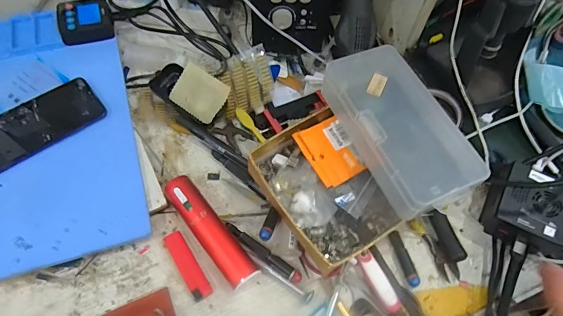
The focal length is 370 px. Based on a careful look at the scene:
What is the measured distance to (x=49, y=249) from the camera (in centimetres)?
39.4

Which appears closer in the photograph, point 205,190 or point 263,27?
point 205,190

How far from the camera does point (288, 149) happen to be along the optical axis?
1.455 feet

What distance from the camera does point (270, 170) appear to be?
16.84 inches

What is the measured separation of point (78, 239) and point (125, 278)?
0.217 feet

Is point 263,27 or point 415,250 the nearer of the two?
point 415,250

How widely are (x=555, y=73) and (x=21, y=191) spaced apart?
2.275 feet

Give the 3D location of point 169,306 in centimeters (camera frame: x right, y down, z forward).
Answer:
(-11.7, 15.5, 39.1)

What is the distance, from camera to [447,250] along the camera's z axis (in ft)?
1.371

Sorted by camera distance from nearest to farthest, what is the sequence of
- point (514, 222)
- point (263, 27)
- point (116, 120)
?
point (514, 222) → point (116, 120) → point (263, 27)

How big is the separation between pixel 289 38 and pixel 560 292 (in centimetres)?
42.1

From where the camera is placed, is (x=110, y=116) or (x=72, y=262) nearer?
(x=72, y=262)

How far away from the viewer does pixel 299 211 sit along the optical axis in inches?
15.63

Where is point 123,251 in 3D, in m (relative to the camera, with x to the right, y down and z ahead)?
(-0.179, 0.106, 0.424)

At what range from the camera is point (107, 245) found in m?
0.406

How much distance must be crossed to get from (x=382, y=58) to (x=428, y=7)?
0.156 m

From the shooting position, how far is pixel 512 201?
411 mm

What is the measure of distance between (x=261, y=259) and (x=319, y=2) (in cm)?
34.1

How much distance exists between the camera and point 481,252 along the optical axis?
441 mm

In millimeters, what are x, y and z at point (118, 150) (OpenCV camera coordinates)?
(-201, -10, 461)

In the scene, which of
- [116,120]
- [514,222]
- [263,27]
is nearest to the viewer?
[514,222]

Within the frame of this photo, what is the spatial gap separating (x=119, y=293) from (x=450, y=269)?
1.202 feet

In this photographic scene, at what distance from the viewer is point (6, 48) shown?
0.523 m
